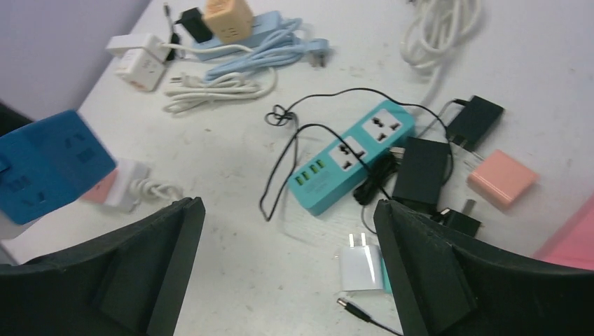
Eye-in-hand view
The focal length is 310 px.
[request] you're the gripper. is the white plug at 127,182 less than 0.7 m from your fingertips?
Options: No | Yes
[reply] Yes
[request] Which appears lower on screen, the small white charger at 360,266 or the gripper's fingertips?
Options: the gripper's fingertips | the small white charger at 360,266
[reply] the small white charger at 360,266
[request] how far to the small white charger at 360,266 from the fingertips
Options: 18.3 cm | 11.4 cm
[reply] 18.3 cm
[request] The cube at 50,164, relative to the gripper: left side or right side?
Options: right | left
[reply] left
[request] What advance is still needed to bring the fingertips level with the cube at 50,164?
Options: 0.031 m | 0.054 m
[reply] 0.054 m
